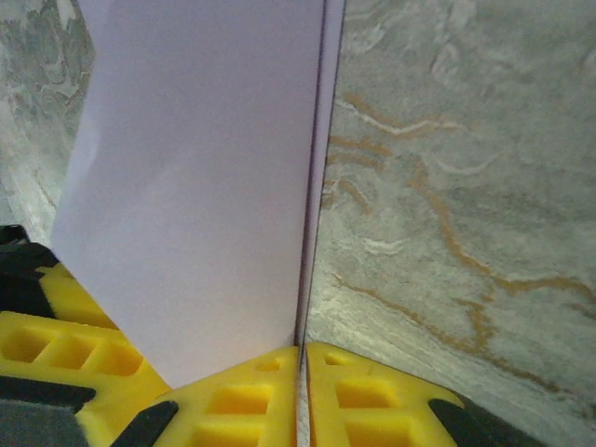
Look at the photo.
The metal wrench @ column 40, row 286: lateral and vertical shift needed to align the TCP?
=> This photo doesn't show any metal wrench.
